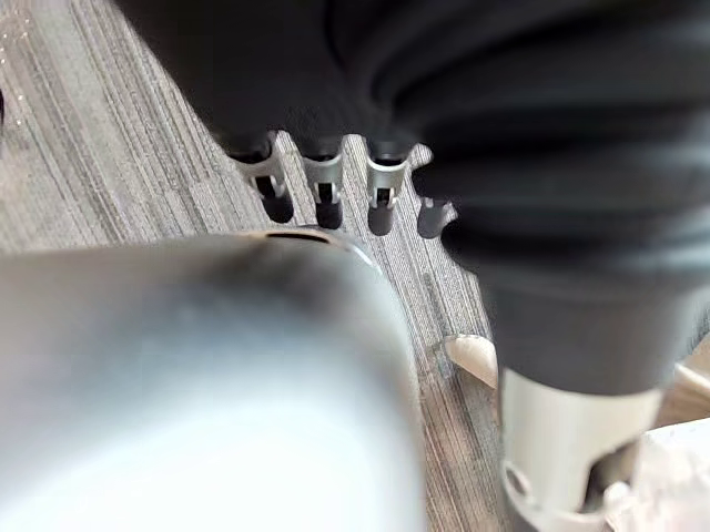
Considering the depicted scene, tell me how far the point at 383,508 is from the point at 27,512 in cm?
6.2

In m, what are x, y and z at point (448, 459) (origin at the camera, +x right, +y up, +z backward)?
(0.164, -0.360, -0.663)

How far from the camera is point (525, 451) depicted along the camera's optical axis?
8.7cm

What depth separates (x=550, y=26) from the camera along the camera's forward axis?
0.132 feet

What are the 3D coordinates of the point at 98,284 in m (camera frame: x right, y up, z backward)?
(-0.052, -0.002, -0.066)

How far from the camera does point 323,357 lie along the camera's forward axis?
0.09 m

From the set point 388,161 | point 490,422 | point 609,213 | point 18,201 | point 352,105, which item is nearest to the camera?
point 609,213

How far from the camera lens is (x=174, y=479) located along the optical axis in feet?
0.17

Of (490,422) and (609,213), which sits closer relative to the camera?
(609,213)

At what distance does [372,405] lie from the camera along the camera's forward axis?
85 millimetres

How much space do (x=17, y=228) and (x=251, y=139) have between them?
0.64 metres

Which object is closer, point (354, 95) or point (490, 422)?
point (354, 95)

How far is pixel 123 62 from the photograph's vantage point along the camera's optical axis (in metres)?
0.49

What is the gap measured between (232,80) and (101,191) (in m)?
0.59

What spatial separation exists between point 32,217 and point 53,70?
21.9 centimetres

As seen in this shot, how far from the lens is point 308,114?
0.08 m

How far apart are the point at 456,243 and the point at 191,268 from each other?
0.254 feet

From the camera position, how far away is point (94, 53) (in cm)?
48.5

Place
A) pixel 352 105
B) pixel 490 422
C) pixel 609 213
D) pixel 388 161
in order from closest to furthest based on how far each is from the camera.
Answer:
pixel 609 213 < pixel 352 105 < pixel 388 161 < pixel 490 422

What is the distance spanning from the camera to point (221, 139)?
9.9 cm

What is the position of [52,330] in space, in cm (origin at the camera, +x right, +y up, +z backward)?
(-6.5, -1.1, -7.0)

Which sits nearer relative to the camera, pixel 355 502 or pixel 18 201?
pixel 355 502
